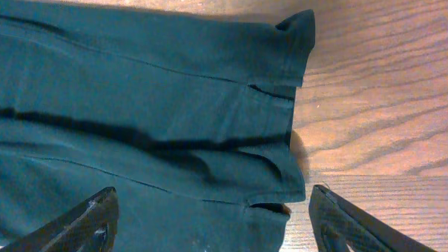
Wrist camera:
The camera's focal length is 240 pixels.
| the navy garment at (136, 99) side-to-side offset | Left: 3.0 in. |
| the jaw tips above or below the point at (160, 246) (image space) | Above. |
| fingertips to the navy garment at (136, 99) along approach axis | 6.1 in. |
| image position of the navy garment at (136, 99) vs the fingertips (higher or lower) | Higher. |
